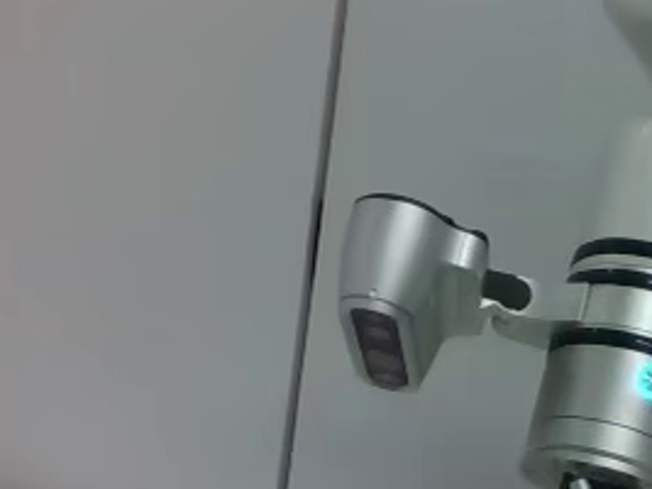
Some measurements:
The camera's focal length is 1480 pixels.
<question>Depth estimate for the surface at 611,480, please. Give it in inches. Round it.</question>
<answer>It's roughly 19 inches from the lens.</answer>
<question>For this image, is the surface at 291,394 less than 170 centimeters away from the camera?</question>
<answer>yes</answer>
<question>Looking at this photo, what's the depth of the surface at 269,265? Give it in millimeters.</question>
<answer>847 millimeters from the camera.</answer>
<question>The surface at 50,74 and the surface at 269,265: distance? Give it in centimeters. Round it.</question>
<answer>16 centimeters</answer>
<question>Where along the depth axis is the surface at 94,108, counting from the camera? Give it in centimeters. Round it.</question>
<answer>Close to 86 centimeters.</answer>
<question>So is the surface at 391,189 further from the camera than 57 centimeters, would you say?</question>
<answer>yes</answer>
